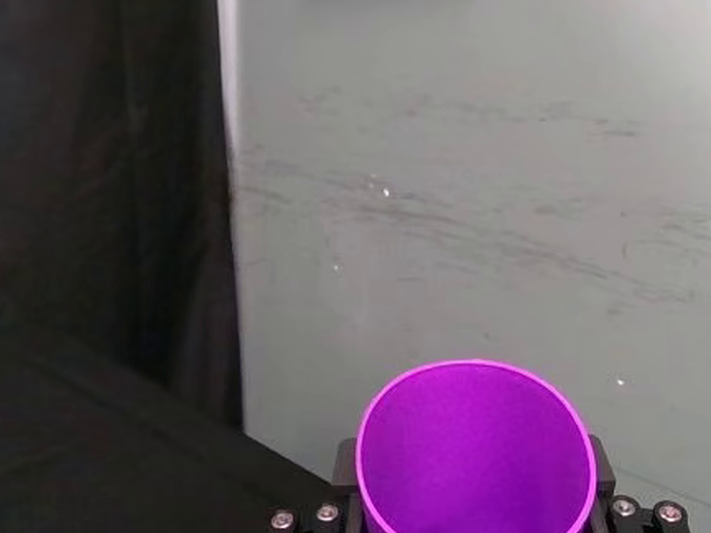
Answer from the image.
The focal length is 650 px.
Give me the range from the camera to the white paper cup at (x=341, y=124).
white paper cup not found
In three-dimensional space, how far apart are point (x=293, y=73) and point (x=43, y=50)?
0.300m
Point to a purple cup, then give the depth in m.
(x=473, y=494), 0.173m
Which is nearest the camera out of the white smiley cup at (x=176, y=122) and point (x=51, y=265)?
not in view
